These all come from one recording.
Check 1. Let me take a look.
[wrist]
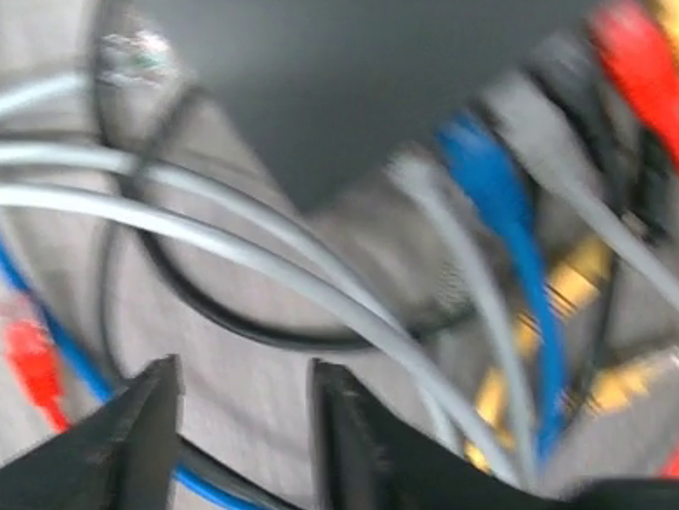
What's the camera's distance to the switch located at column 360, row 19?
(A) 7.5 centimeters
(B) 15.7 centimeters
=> B
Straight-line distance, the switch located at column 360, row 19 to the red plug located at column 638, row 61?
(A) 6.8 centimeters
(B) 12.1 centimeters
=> A
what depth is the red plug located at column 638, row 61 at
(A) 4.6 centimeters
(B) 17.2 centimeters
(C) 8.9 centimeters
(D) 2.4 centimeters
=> B
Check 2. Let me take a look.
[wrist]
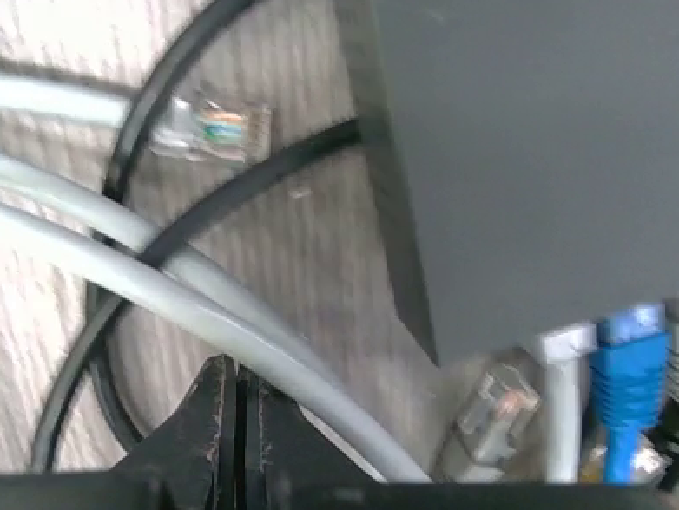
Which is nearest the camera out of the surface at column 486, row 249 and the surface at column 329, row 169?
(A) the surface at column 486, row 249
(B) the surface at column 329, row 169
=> A
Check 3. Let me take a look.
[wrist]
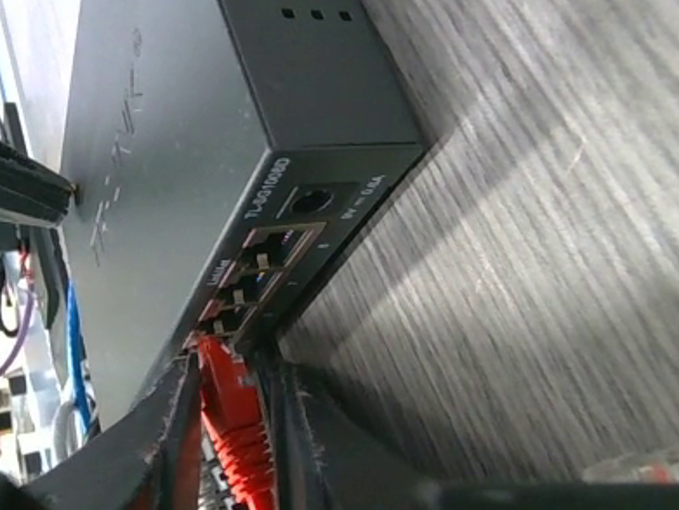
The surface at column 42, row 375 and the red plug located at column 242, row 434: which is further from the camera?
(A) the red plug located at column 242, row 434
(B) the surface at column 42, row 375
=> B
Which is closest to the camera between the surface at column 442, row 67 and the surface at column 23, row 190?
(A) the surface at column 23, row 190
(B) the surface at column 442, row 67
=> B
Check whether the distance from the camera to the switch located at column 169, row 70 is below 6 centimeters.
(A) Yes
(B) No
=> B
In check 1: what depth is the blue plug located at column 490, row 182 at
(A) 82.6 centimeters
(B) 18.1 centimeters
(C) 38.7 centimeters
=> B
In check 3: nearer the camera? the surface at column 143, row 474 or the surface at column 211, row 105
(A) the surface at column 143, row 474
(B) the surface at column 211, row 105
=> A
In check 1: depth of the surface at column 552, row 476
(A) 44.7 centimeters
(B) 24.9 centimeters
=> B
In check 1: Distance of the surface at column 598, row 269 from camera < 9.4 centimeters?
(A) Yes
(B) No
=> B
